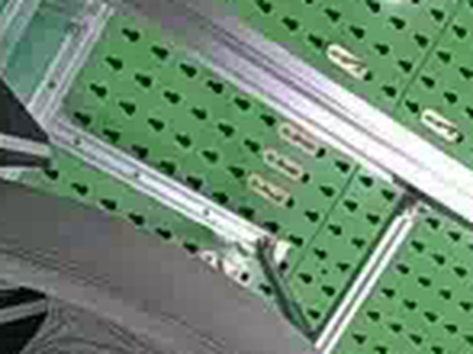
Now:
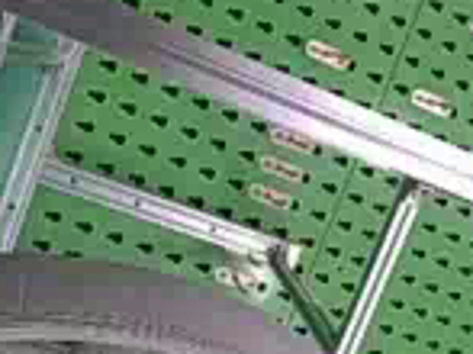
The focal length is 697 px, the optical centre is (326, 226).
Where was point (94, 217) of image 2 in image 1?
[92, 181]
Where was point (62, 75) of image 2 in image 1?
[84, 37]
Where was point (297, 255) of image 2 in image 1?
[285, 252]
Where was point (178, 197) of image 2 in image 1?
[177, 176]
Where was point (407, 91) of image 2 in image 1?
[417, 110]
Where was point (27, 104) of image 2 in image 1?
[46, 59]
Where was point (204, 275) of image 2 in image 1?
[190, 255]
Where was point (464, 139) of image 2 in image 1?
[466, 166]
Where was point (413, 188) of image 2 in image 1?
[410, 203]
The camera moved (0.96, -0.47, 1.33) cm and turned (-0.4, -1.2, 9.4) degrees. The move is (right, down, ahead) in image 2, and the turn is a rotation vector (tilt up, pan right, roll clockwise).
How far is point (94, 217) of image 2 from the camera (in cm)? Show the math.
In image 1: (92, 181)
Lens distortion: small
Without the rotation = (92, 181) rotated by (0.4, 1.2, -9.4) degrees = (103, 214)
Disparity in x = 103 - 94 = 9 px, too small to triangulate
Estimated depth ~ 109.7 cm
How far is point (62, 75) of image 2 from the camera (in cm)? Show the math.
In image 1: (84, 37)
Lens distortion: small
Without the rotation = (84, 37) rotated by (0.4, 1.2, -9.4) degrees = (72, 74)
Disparity in x = 72 - 62 = 10 px
Pixels from centre = 72 - 326 = -254 px
Depth = (focal length * move right - pixels from centre * move ahead) / disparity = (697 * 0.96 - (-254) * 1.33) / 10 = (669.12 - (-337.82)) / 10 = 1006.94 / 10 = 100.7 cm
